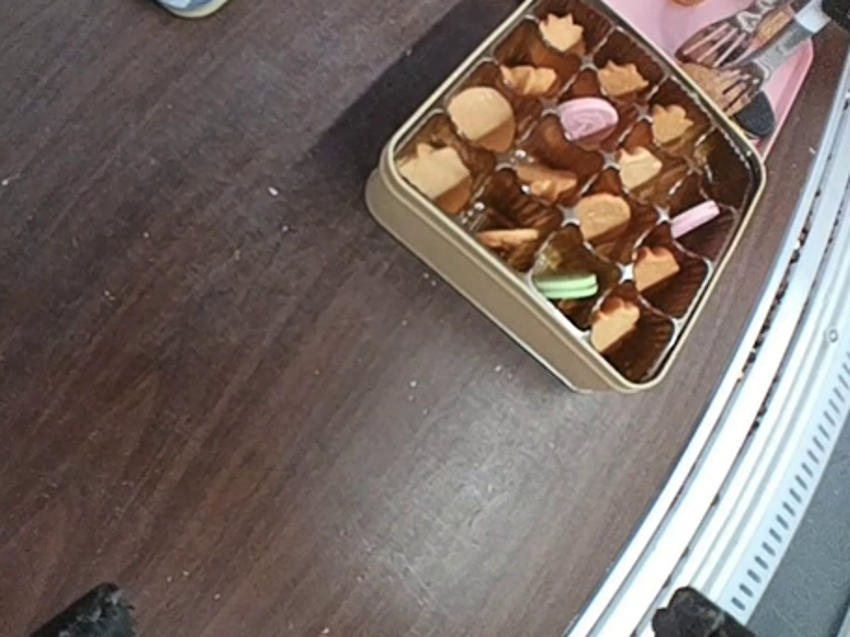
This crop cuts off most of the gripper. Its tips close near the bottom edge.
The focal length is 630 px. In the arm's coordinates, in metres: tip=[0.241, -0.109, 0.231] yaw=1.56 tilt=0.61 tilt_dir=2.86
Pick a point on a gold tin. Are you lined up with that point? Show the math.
Gold tin: pixel (711, 162)
Going straight down, the gripper lands at: (313, 481)
Offset right in the picture ≈ 0.233 m
Offset up in the picture ≈ 0.182 m
Picture right, in the arm's axes = (cos(yaw), sin(yaw)) = (cos(1.56), sin(1.56)) = (0.011, 1.000)
Picture up, in the arm's axes = (-sin(yaw), cos(yaw)) = (-1.000, 0.011)
Move = offset right × picture right + offset up × picture up = 0.233 × (0.011, 1.000) + 0.182 × (-1.000, 0.011) = (-0.179, 0.235) m
Target = tip + move = (0.241, -0.109) + (-0.179, 0.235) = (0.062, 0.126) m
Distance to move = √((-0.179)² + 0.235²) = 0.295 m
Lined up (within 0.02 m)? 0.295 ≥ 0.02, so no
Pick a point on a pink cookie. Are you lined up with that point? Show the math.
Pink cookie: pixel (586, 116)
Going straight down, the gripper lands at: (313, 481)
Offset right in the picture ≈ 0.142 m
Offset up in the picture ≈ 0.196 m
Picture right, in the arm's axes = (cos(yaw), sin(yaw)) = (cos(1.56), sin(1.56)) = (0.011, 1.000)
Picture up, in the arm's axes = (-sin(yaw), cos(yaw)) = (-1.000, 0.011)
Move = offset right × picture right + offset up × picture up = 0.142 × (0.011, 1.000) + 0.196 × (-1.000, 0.011) = (-0.194, 0.144) m
Target = tip + move = (0.241, -0.109) + (-0.194, 0.144) = (0.047, 0.035) m
Distance to move = √((-0.194)² + 0.144²) = 0.242 m
Lined up (within 0.02 m)? 0.242 ≥ 0.02, so no
